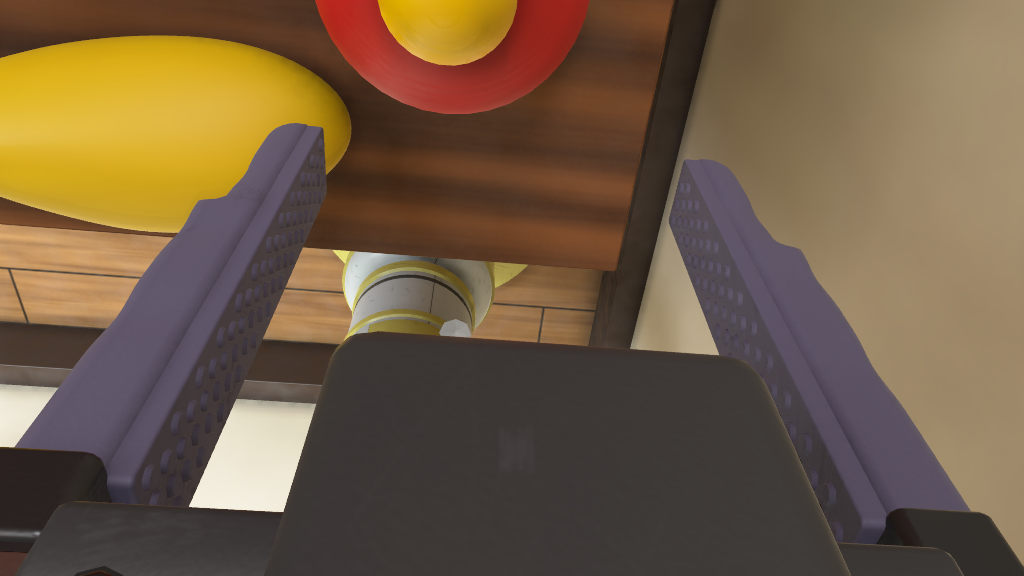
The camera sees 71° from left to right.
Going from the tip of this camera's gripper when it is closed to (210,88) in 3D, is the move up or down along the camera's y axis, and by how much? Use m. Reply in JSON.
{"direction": "up", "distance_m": 0.056}

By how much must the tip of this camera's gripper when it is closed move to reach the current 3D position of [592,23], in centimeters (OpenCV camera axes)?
(4.0, -9.9, 17.4)

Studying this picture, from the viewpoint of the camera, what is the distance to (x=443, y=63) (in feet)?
0.77

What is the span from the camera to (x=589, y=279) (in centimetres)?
136.4

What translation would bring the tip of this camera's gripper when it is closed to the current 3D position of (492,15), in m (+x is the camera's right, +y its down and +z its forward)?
(-0.004, -0.057, 0.052)

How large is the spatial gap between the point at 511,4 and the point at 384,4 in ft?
0.13

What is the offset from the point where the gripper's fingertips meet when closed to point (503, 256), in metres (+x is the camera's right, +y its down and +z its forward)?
(-0.003, 0.008, 0.247)

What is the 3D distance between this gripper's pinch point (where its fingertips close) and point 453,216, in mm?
234

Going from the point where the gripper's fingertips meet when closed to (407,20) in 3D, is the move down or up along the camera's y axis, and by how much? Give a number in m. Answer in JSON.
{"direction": "up", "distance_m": 0.055}

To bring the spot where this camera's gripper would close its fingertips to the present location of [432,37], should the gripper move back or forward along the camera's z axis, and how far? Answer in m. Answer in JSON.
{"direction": "forward", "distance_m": 0.053}

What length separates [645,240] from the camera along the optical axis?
1.18 meters

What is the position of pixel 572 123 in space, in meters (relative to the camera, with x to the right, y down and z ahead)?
(0.031, -0.084, 0.368)

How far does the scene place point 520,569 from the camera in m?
0.04

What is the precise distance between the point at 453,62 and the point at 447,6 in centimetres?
2.5

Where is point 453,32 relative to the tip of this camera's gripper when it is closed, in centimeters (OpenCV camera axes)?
(-1.6, -5.1, 5.1)

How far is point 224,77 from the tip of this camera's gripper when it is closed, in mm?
187

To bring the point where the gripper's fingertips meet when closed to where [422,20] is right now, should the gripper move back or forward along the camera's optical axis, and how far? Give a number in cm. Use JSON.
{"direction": "forward", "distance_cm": 4.9}

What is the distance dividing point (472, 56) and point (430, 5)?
0.083 ft

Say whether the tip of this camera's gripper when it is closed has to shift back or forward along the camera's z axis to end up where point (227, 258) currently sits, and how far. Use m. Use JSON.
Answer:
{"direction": "back", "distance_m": 0.054}

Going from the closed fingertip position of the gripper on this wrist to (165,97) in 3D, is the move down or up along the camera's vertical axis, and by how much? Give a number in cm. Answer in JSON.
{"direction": "up", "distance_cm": 5.1}
